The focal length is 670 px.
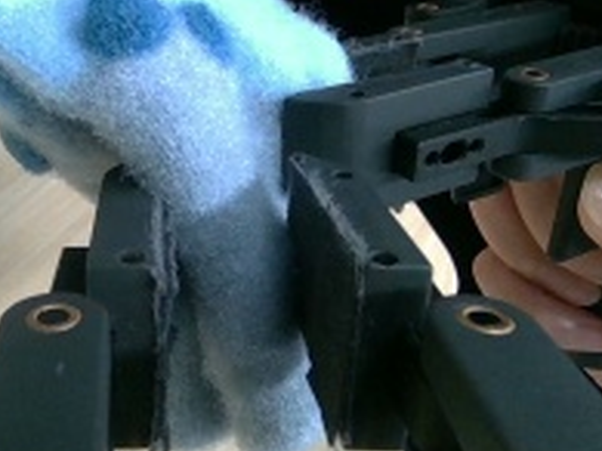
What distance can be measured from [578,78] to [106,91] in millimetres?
92

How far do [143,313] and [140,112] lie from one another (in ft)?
0.094

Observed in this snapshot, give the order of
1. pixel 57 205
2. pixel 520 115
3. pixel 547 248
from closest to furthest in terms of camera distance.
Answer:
pixel 520 115
pixel 547 248
pixel 57 205

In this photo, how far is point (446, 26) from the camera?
0.161m

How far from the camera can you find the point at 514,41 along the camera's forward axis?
0.167m

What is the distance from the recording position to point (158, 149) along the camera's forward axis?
0.285 feet

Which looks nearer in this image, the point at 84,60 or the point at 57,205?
the point at 84,60

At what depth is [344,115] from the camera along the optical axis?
10.4 cm

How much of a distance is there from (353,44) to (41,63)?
0.080 metres

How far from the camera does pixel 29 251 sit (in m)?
0.220

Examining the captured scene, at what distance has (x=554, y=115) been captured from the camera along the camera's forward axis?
13.4cm

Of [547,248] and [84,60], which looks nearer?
[84,60]

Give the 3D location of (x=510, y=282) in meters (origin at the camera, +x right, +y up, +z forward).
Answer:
(0.059, -0.016, 0.212)

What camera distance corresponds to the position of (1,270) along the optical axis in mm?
208

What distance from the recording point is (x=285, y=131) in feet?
0.352

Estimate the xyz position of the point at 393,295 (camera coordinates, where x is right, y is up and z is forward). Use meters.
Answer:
(0.009, -0.007, 0.071)

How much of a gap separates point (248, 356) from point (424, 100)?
2.13 inches

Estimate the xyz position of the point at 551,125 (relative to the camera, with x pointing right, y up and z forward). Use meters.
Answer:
(0.045, 0.019, 0.134)

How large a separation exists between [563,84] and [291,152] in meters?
0.057

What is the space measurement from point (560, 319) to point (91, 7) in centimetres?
16.9

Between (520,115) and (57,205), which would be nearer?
(520,115)

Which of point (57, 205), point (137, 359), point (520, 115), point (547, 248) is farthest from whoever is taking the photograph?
point (57, 205)

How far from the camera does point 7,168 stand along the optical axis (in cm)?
22.5
